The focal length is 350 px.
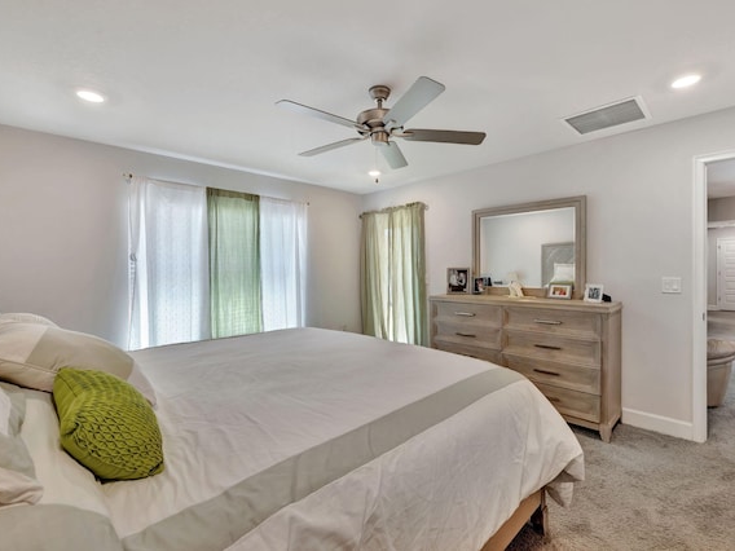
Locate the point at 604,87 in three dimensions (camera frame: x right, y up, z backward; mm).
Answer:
(1441, 1139, -2054)

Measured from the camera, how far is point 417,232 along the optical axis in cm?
428

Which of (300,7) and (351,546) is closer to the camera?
(351,546)

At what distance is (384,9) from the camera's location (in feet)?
4.90

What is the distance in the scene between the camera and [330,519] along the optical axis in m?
0.86

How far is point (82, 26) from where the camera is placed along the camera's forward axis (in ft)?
5.43

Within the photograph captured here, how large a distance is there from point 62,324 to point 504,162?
422 centimetres

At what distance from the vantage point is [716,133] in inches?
92.0

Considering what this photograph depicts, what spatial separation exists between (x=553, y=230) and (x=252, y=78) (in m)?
2.74

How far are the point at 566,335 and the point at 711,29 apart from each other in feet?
6.40

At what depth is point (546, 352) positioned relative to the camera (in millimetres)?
2757

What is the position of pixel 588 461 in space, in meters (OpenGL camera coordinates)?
(1.45, -1.22, -2.24)

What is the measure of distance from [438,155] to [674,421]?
291 centimetres

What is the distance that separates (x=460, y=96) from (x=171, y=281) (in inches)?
120

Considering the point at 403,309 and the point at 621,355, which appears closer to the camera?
the point at 621,355

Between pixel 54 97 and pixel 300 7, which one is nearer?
pixel 300 7

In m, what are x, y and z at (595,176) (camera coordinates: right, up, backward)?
(1.96, 0.85, -2.91)

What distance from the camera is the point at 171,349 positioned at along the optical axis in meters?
2.36

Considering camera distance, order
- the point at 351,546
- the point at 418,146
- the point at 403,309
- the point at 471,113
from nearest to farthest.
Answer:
1. the point at 351,546
2. the point at 471,113
3. the point at 418,146
4. the point at 403,309

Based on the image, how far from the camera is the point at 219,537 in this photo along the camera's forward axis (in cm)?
75

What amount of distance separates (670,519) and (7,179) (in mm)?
4790

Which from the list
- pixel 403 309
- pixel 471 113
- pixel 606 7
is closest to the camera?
pixel 606 7

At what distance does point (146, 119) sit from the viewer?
2.65 metres
